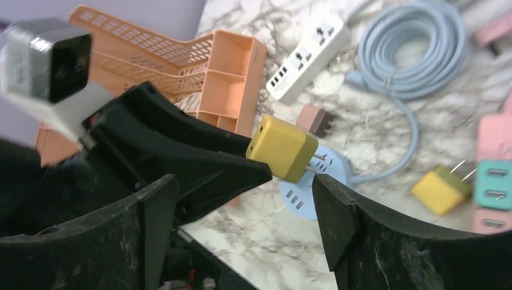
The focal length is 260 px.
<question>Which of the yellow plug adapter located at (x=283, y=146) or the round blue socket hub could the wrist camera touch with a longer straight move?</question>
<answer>the round blue socket hub</answer>
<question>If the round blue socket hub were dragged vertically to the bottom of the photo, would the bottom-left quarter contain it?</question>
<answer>no</answer>
